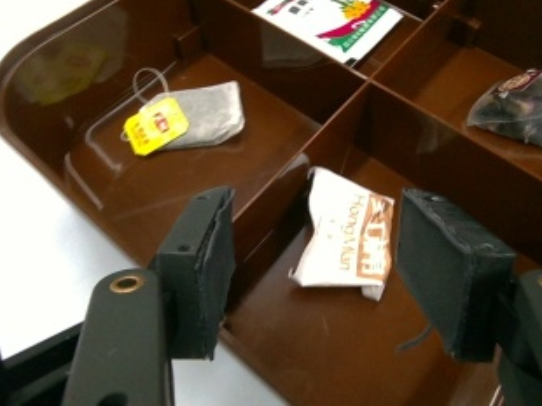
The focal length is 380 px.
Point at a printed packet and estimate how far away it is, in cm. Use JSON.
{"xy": [333, 16], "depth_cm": 25.2}
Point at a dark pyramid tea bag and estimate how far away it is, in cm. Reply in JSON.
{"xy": [528, 109], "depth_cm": 20.3}
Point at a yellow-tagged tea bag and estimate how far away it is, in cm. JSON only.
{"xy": [193, 118], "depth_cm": 20.9}
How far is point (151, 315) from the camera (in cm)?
6.1
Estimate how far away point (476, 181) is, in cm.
17.3
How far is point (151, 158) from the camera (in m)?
0.205
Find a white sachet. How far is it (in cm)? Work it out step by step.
Pixel: (347, 238)
Endpoints: (337, 286), (358, 183)
Apparent span = √((358 - 337)² + (286 - 183)²) = 105 px
Actual span ≈ 4.9 cm
Distance = focal length × actual span / apparent span = 380 × 4.9 / 105 = 17.7 cm
